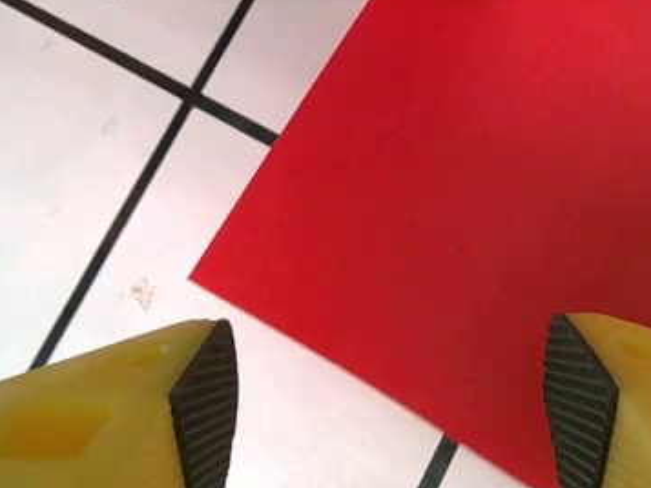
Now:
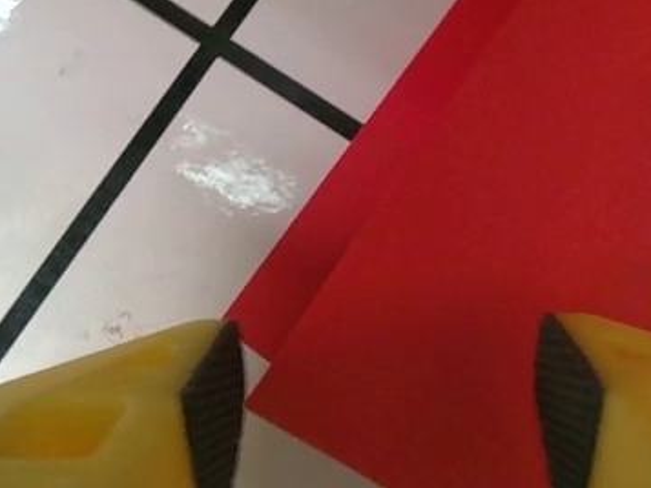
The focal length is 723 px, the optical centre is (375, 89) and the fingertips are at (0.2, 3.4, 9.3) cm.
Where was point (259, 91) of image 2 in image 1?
[219, 125]
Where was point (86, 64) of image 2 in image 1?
[117, 124]
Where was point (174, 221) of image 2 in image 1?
[170, 216]
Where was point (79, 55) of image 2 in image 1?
[113, 119]
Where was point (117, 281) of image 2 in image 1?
[139, 258]
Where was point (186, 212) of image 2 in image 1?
[177, 209]
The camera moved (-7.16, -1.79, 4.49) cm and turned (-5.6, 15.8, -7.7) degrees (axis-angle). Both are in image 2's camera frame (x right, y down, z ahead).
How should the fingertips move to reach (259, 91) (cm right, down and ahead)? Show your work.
In image 1: (219, 125)
Lens distortion: small
Without the rotation = (219, 125) rotated by (5.6, -15.8, 7.7) degrees = (-8, 16)
Disparity in x = -8 - 259 = -267 px
Pixels from centre = -8 - 375 = -383 px
Depth = (focal length × move right - pixels from centre × move ahead) / disparity = (723 × (-7.16) - (-383) × 4.49) / (-267) = (-5176.68 - (-1719.67)) / (-267) = -3457.01 / (-267) = 12.9 cm
Right of the camera = (x - centre x) × depth / focal length = (259 - 375) × 12.9 / 723 = -2.1 cm
Down from the camera = (y - centre y) × depth / focal length = (91 - 89) × 12.9 / 723 = 0.0 cm
From the fingertips = (right, down, depth) - fingertips = (-2.1, 0.0, 12.9) - (0.2, 3.4, 9.3) = (-2.3, -3.4, 3.6) cm
Between the fingers? no
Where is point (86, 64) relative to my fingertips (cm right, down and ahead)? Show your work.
In image 1: (117, 124)
Lens distortion: small
Without the rotation = (117, 124) rotated by (5.6, -15.8, 7.7) degrees = (-138, -2)
Disparity in x = -138 - 86 = -224 px
Pixels from centre = -138 - 375 = -513 px
Depth = (focal length × move right - pixels from centre × move ahead) / disparity = (723 × (-7.16) - (-513) × 4.49) / (-224) = (-5176.68 - (-2303.37)) / (-224) = -2873.31 / (-224) = 12.8 cm
Right of the camera = (x - centre x) × depth / focal length = (86 - 375) × 12.8 / 723 = -5.1 cm
Down from the camera = (y - centre y) × depth / focal length = (64 - 89) × 12.8 / 723 = -0.4 cm
From the fingertips = (right, down, depth) - fingertips = (-5.1, -0.4, 12.8) - (0.2, 3.4, 9.3) = (-5.3, -3.8, 3.5) cm
Between the fingers? no
